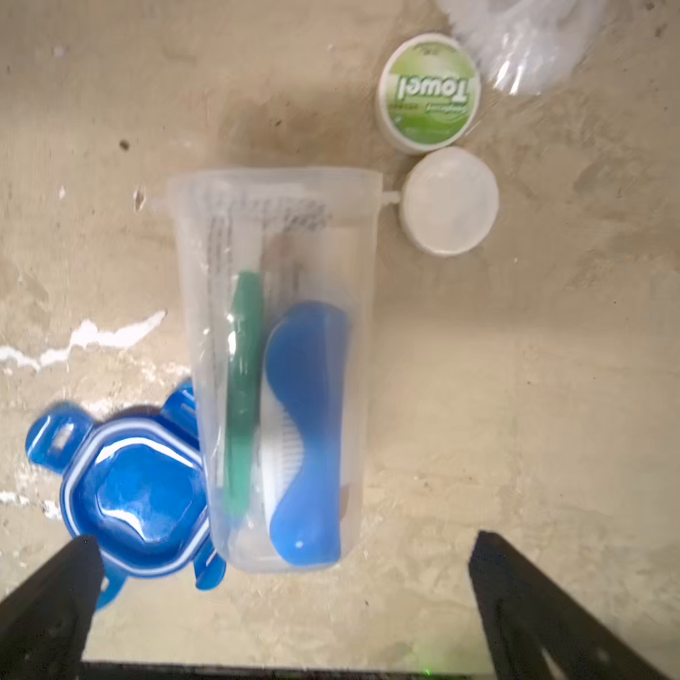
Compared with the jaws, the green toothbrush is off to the left.
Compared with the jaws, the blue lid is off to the left.
